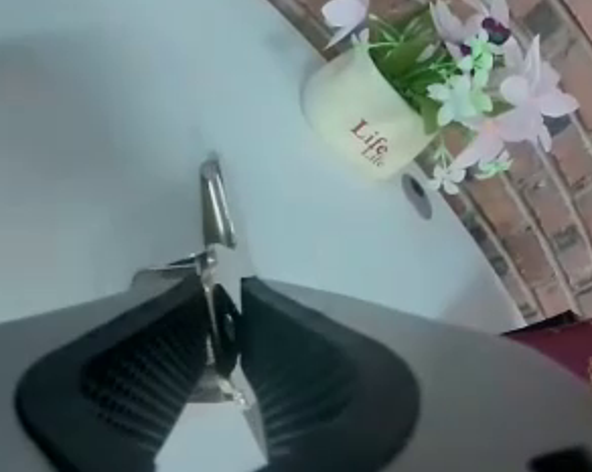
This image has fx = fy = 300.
Which is nearer to us in this shot, the spot at pixel x=384, y=118 or the spot at pixel x=43, y=100?
spot at pixel x=43, y=100
What is the distance between the camera and the spot at pixel x=9, y=213? Measure in m. Just the number.
0.102
Depth reading at the spot at pixel x=71, y=114? Measure in m. Just the number.
0.131
Is the spot at pixel x=53, y=227 out past 0.2 meters from the camera?
no
